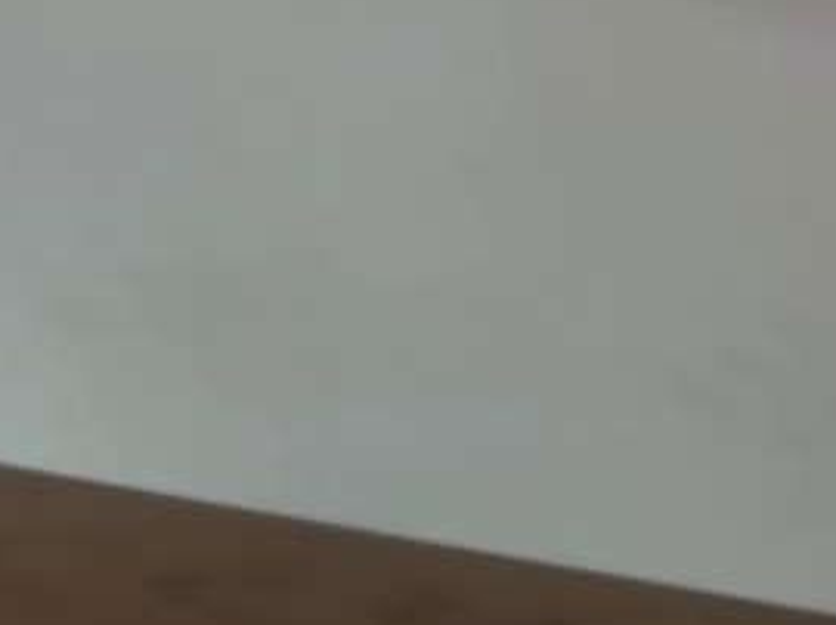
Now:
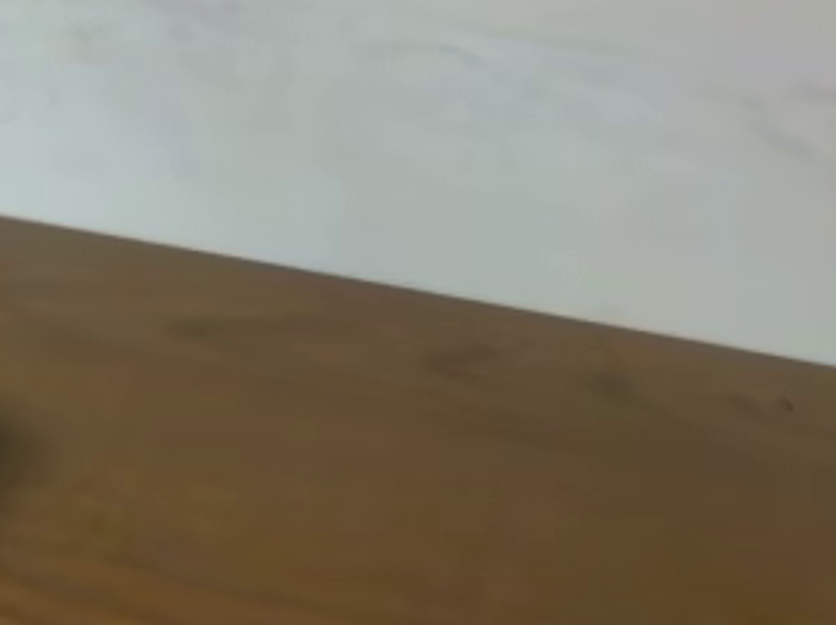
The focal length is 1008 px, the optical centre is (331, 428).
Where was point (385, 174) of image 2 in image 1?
[344, 427]
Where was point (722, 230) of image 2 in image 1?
[660, 479]
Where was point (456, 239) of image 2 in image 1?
[412, 486]
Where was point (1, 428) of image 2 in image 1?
out of view
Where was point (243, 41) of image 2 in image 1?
[212, 310]
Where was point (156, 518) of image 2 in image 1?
out of view
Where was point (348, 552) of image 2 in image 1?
out of view
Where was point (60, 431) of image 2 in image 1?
out of view
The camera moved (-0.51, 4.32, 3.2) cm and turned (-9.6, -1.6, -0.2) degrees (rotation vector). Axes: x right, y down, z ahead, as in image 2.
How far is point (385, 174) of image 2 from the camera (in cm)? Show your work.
Same point in image 1: (344, 427)
Lens distortion: small
Corrected for the turn = (344, 427) rotated by (9.6, 1.6, 0.2) degrees = (373, 257)
Shift in y = 257 - 174 = 83 px
Pixels from centre = 257 - 428 = -171 px
Depth = (focal length · move down - pixels from centre · move ahead) / shift = (1008 · 4.32 - (-171) · 3.2) / 83 = (4354.56 - (-547.2)) / 83 = 4901.76 / 83 = 59.1 cm
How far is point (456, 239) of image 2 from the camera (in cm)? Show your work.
Same point in image 1: (412, 486)
Lens distortion: small
Corrected for the turn = (412, 486) rotated by (9.6, 1.6, 0.2) degrees = (441, 317)
Shift in y = 317 - 239 = 78 px
Pixels from centre = 317 - 428 = -111 px
Depth = (focal length · move down - pixels from centre · move ahead) / shift = (1008 · 4.32 - (-111) · 3.2) / 78 = (4354.56 - (-355.2)) / 78 = 4709.76 / 78 = 60.4 cm
